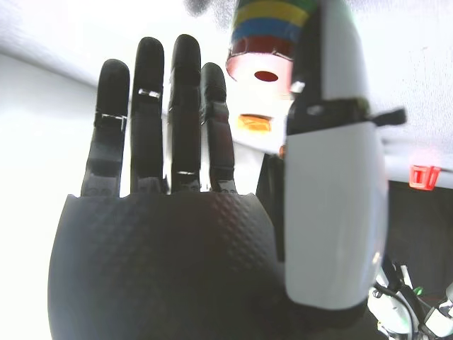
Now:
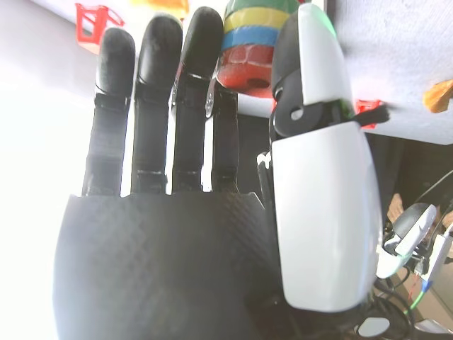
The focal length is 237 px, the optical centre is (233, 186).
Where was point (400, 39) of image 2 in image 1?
[419, 136]
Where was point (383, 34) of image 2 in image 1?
[404, 134]
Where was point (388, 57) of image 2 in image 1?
[417, 145]
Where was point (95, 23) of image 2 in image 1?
hidden
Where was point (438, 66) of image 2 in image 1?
out of view
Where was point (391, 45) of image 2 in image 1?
[414, 139]
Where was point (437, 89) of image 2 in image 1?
out of view
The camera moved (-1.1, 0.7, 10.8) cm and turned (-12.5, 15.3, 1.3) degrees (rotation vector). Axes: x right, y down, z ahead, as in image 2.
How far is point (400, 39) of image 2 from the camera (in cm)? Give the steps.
In image 1: (419, 136)
Lens distortion: too large to triangulate
Estimated depth ≈ 23.0 cm
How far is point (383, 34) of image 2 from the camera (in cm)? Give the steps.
In image 1: (404, 134)
Lens distortion: too large to triangulate
Estimated depth ≈ 22.9 cm
